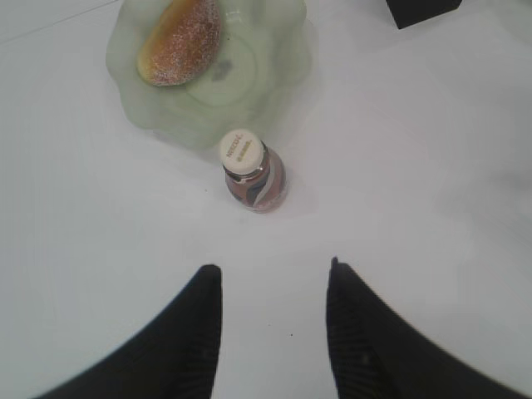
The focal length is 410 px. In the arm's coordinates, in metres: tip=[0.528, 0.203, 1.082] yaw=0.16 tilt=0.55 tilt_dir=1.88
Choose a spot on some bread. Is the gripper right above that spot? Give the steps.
Bread: at (179, 49)
Where the gripper would land: (296, 269)
Gap right in the image ≈ -0.120 m
Gap up in the image ≈ 0.225 m
Image right, in the arm's axes = (cos(yaw), sin(yaw)) = (cos(0.16), sin(0.16)) = (0.987, 0.159)
Image up, in the arm's axes = (-sin(yaw), cos(yaw)) = (-0.159, 0.987)
Move = gap right * image right + gap up * image up = -0.120 * (0.987, 0.159) + 0.225 * (-0.159, 0.987) = (-0.154, 0.203) m
New position = tip + move = (0.528, 0.203) + (-0.154, 0.203) = (0.374, 0.406) m
Length of the move = sqrt((-0.154)^2 + 0.203^2) = 0.255 m
Lined up (within 0.02 m)? 0.255 >= 0.02, so no
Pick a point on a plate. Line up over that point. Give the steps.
Plate: at (263, 60)
Where the gripper would land: (296, 269)
Gap right in the image ≈ -0.038 m
Gap up in the image ≈ 0.239 m
Image right, in the arm's axes = (cos(yaw), sin(yaw)) = (cos(0.16), sin(0.16)) = (0.987, 0.159)
Image up, in the arm's axes = (-sin(yaw), cos(yaw)) = (-0.159, 0.987)
Move = gap right * image right + gap up * image up = -0.038 * (0.987, 0.159) + 0.239 * (-0.159, 0.987) = (-0.076, 0.230) m
New position = tip + move = (0.528, 0.203) + (-0.076, 0.230) = (0.452, 0.433) m
Length of the move = sqrt((-0.076)^2 + 0.230^2) = 0.242 m
Lined up to begin with (within 0.02 m)? 0.242 >= 0.02, so no
